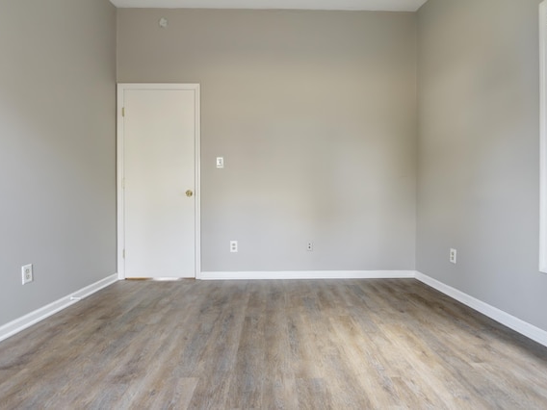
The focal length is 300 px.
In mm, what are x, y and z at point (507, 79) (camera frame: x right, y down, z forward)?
(1619, -873, 2101)

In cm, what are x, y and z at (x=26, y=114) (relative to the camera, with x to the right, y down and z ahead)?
(-169, -62, 202)

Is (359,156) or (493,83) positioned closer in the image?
(493,83)

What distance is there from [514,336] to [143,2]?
4.26 meters

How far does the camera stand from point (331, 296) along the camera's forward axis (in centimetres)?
269

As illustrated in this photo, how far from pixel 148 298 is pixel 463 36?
3509 mm

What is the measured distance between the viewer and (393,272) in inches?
130

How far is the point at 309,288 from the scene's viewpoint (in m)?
2.94

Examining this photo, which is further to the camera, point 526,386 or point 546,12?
point 546,12

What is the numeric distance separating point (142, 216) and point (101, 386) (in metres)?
2.04

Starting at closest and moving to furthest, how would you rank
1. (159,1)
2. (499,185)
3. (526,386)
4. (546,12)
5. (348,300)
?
1. (526,386)
2. (546,12)
3. (499,185)
4. (348,300)
5. (159,1)

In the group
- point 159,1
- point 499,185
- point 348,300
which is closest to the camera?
point 499,185

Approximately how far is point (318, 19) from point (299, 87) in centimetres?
75

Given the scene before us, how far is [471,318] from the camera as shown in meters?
2.23

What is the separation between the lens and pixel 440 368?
5.17 ft

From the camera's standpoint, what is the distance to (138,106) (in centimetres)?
320

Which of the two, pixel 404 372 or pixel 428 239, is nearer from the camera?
pixel 404 372

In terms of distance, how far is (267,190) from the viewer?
3.25 m

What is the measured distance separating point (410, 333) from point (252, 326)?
1048 millimetres

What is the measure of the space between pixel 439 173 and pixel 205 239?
2.45 m

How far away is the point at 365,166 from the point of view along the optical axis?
129 inches

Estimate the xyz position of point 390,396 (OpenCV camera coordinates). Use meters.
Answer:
(0.52, 0.86, 1.35)

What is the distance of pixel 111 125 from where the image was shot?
310 centimetres
